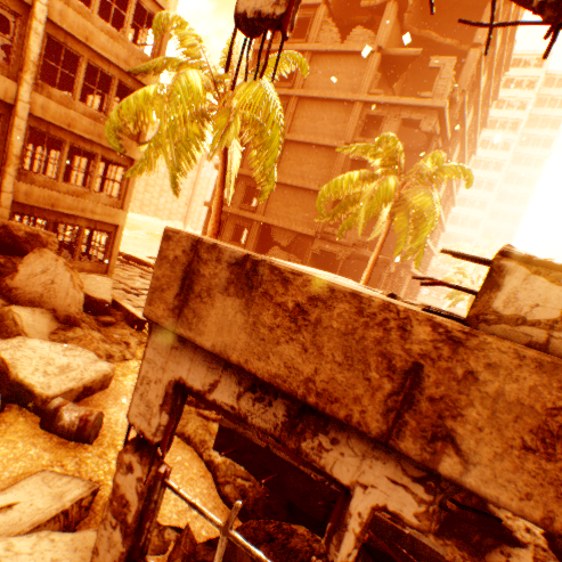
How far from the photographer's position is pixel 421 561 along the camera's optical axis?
410 cm

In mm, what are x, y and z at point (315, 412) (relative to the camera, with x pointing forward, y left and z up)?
(2095, -193, -768)

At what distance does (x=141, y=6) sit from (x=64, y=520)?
17.6m

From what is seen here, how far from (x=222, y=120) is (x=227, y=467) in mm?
9960

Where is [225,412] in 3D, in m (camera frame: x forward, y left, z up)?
(2.41, 0.39, -0.90)

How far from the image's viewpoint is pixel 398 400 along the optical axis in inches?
71.0

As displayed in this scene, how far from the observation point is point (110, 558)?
2.75 meters

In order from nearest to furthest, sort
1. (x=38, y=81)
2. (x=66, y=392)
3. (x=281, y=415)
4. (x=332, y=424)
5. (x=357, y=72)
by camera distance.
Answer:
(x=332, y=424), (x=281, y=415), (x=66, y=392), (x=38, y=81), (x=357, y=72)

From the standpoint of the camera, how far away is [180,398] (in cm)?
260

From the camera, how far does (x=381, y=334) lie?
1.86m

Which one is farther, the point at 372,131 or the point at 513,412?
the point at 372,131

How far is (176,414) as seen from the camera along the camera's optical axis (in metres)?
2.61

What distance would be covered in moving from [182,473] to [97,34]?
49.7ft

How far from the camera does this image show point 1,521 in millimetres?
3706

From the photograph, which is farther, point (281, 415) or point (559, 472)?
point (281, 415)

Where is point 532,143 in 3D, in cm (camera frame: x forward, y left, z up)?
(6569, -4149, 2256)

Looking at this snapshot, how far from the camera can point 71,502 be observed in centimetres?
421

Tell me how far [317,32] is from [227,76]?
18.7 m

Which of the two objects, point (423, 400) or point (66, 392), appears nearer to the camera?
point (423, 400)

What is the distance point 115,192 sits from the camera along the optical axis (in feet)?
216

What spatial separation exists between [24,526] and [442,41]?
3418 centimetres

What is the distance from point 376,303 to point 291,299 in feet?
1.55

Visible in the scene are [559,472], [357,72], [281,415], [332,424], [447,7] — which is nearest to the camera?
[559,472]
